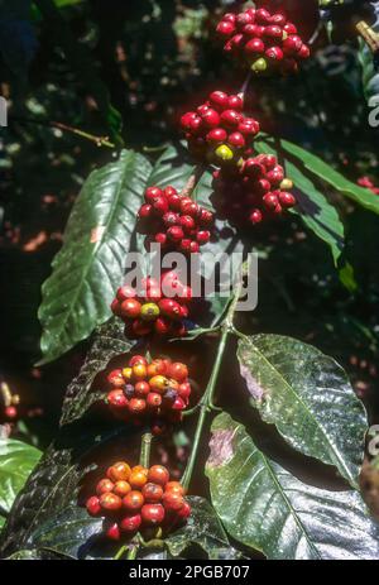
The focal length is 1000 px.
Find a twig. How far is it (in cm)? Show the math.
Location: (211, 383)
Endpoints: (183, 487), (244, 267)
Span in pixels = sqrt((244 - 183)^2 + (487 - 267)^2) = 228 px
Real span: about 12.8 cm
Depth = focal length * real span / span in pixels = 1000 * 12.8 / 228 = 56.1 cm
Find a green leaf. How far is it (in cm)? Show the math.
Location: (91, 254)
Endpoints: (51, 360), (132, 150)
Span in pixels = sqrt((132 - 51)^2 + (360 - 150)^2) = 225 px
Real span: about 14.6 cm
Depth = focal length * real span / span in pixels = 1000 * 14.6 / 225 = 64.9 cm
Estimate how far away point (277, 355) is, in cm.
57.2
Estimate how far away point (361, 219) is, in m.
0.812
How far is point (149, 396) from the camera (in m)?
0.524
